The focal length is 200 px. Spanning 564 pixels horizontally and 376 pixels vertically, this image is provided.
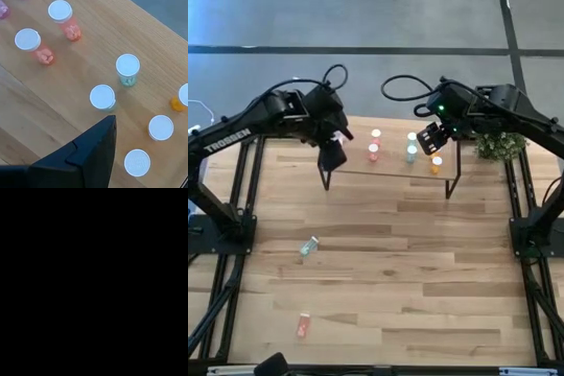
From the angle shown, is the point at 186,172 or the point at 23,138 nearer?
the point at 186,172

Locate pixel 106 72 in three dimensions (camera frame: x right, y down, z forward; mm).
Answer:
(18, -30, 287)

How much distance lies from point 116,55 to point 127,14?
67 mm

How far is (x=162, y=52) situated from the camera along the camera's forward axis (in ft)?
0.912

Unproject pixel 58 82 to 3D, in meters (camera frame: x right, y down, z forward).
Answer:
(-0.046, -0.016, 0.296)

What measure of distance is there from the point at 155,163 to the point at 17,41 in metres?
0.220

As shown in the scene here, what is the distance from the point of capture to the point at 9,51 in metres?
0.316

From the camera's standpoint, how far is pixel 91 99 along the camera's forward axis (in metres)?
0.221

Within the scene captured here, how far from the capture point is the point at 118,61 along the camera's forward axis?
0.224 meters

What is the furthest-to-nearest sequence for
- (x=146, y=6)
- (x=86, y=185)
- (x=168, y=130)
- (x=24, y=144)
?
(x=146, y=6) → (x=24, y=144) → (x=168, y=130) → (x=86, y=185)

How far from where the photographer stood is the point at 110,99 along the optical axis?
21.7cm

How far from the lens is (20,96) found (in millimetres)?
457

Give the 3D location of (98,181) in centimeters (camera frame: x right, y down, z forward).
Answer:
(0.2, 3.2, 7.6)

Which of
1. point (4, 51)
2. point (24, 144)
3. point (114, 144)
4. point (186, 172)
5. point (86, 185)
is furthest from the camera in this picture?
point (24, 144)

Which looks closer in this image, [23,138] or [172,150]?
[172,150]

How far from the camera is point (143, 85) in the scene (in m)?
0.275

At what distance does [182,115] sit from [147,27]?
5.41 inches

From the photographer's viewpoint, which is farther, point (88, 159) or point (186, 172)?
point (186, 172)

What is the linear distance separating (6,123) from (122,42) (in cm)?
29.4

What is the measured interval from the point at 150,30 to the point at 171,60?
5.5 cm

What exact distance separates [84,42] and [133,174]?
0.192 m

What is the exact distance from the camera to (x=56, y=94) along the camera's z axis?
0.964 ft

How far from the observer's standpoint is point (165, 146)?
25.6 cm
